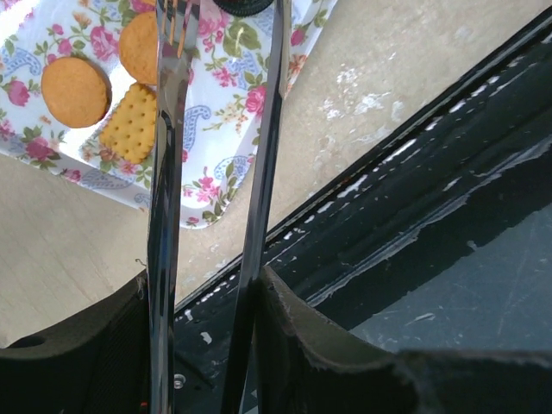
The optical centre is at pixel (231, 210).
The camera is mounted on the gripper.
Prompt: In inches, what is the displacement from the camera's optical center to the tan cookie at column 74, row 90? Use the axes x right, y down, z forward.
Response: (-3.9, -2.9, 9.1)

